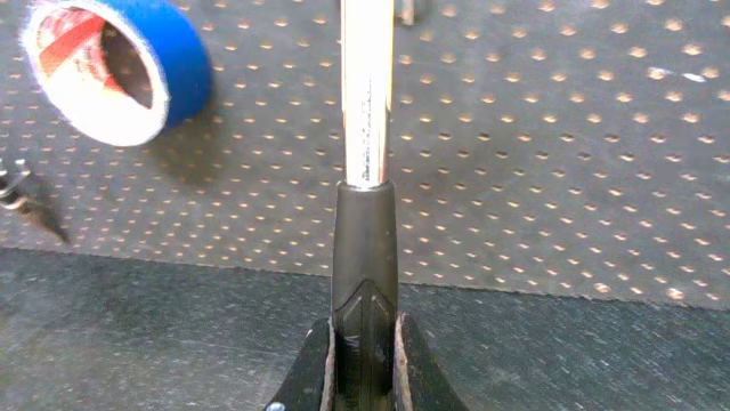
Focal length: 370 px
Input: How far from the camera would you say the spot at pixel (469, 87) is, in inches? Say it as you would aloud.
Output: ten inches
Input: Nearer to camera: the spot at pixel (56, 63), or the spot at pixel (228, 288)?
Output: the spot at pixel (56, 63)
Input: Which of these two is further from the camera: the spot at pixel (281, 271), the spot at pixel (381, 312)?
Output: the spot at pixel (281, 271)
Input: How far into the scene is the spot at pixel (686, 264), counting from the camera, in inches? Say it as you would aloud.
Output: eleven inches
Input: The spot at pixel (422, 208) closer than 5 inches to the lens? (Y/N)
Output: N
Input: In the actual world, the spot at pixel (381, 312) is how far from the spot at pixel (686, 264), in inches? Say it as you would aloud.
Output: twelve inches
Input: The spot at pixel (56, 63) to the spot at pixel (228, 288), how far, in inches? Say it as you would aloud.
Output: nine inches
